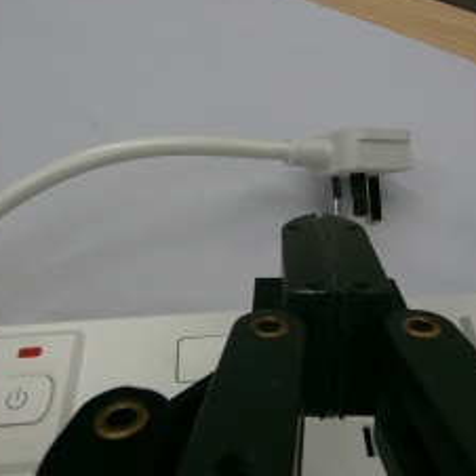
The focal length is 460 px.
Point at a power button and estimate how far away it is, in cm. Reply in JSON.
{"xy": [17, 397], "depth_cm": 12.7}
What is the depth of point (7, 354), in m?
0.134
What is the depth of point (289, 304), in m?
0.076
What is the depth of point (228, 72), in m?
0.263
